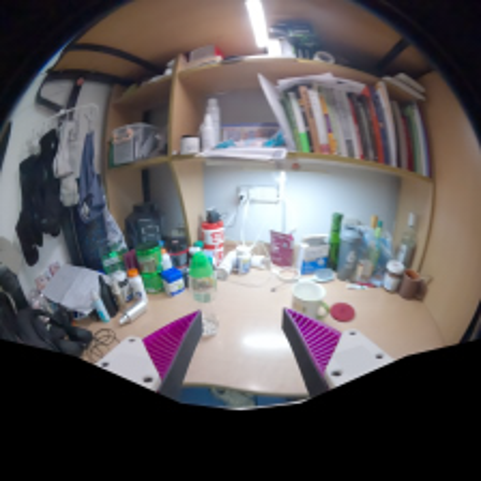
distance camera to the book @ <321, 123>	45.3 cm
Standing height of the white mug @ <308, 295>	9.1 cm
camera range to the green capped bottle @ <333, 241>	71.7 cm
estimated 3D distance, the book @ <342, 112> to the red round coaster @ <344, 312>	64.7 cm
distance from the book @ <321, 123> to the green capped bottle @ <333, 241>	47.1 cm
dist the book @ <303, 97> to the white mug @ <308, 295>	60.8 cm
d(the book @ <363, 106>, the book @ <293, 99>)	25.8 cm
